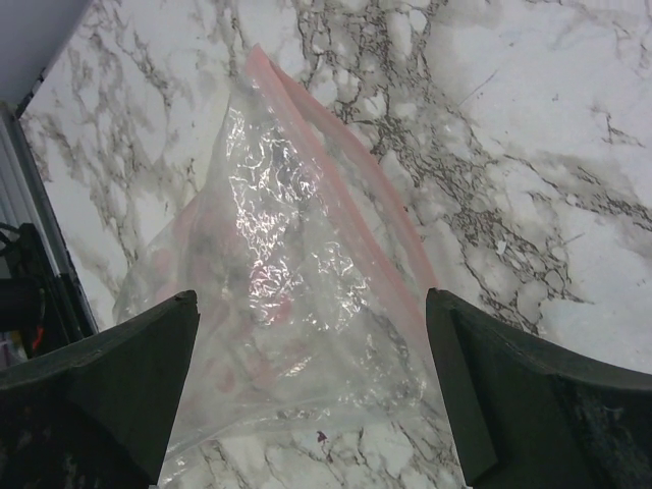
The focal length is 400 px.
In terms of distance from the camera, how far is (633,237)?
0.218m

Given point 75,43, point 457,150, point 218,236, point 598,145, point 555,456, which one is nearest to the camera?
point 555,456

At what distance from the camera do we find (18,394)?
0.208 ft

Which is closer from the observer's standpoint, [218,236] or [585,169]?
[585,169]

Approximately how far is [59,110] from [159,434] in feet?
1.673

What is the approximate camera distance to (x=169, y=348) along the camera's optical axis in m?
0.122

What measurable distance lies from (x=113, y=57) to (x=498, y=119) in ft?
1.330

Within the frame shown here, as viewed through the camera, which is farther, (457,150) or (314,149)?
(457,150)

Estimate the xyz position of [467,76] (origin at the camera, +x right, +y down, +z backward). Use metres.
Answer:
(0.090, -0.111, -0.258)

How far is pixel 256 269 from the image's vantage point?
33.7cm

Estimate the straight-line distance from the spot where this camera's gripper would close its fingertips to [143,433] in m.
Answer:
0.069

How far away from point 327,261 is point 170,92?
238 mm

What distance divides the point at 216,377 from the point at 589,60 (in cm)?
36.4

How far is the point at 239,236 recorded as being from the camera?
34.3 centimetres

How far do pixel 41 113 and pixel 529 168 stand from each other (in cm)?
56.3

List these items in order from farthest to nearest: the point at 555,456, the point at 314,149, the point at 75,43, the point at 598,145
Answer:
the point at 75,43
the point at 598,145
the point at 314,149
the point at 555,456

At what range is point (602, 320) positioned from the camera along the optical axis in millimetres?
225

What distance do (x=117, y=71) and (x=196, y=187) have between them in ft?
0.583

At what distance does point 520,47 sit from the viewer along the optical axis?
0.243 m

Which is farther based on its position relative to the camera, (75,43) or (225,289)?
(75,43)

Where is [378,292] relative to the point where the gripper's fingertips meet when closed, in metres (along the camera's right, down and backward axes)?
(0.030, 0.003, -0.049)

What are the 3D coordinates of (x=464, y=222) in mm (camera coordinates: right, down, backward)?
(88, -16, -260)

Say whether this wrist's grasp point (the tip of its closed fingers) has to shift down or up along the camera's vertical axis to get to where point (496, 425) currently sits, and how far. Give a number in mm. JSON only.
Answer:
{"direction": "down", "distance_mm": 21}

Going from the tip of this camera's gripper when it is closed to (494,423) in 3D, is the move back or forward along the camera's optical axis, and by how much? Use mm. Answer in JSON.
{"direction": "back", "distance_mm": 59}

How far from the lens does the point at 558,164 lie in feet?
0.768

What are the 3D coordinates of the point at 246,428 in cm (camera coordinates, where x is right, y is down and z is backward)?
(-7.3, 15.8, -34.6)

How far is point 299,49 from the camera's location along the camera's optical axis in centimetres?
31.8
